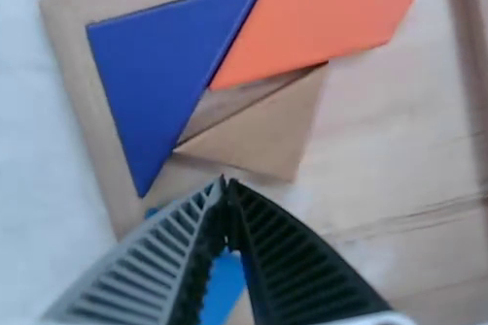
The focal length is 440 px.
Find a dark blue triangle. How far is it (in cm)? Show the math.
Position in the image: (162, 72)
Opposite edges: (90, 24), (204, 89)
Span in the image = √((204 - 90)² + (89 - 24)²) = 131 px
Actual span ≈ 3.5 cm
Depth = focal length × actual span / span in the image = 440 × 3.5 / 131 = 11.8 cm
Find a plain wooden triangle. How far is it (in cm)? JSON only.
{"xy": [256, 134], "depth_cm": 12.5}
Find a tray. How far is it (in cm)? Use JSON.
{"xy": [484, 76], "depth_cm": 12.4}
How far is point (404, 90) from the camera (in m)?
0.126
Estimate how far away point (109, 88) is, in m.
0.122
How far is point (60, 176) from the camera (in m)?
0.128
